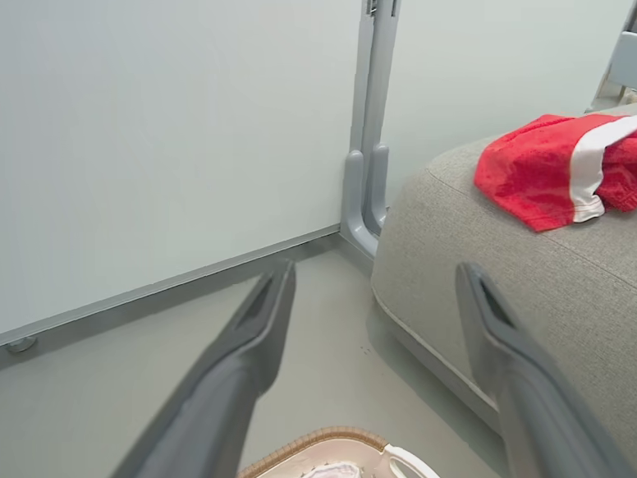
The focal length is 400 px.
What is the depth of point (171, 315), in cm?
72.0
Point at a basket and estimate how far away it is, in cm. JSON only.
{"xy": [340, 443], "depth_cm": 43.9}
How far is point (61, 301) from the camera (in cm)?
59.3
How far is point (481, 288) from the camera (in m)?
0.10
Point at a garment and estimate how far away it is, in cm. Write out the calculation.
Pixel: (570, 164)
Edge pixels: (575, 118), (598, 216)
Size in the image = sqrt((598 - 575)^2 + (216 - 118)^2) = 101 px
Actual size ≈ 10.3 cm
Depth = focal length * actual size / size in the image = 400 * 10.3 / 101 = 40.8 cm
